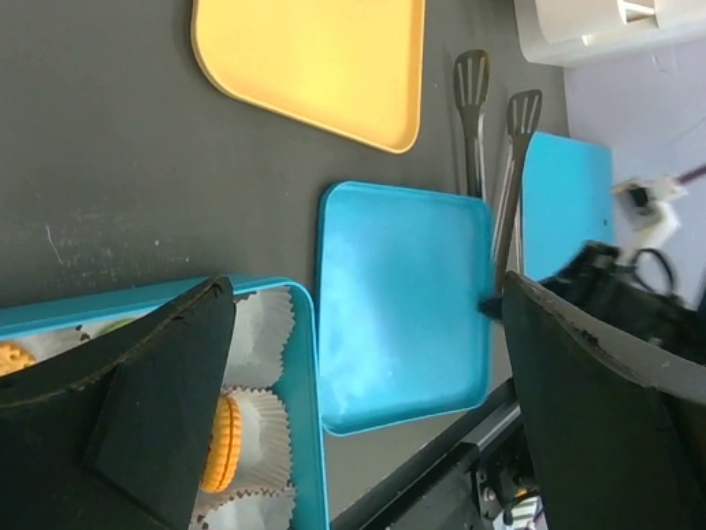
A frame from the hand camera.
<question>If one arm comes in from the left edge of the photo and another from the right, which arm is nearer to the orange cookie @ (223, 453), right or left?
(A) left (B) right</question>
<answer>(A) left</answer>
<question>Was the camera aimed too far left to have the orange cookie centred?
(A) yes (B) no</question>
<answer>(B) no</answer>
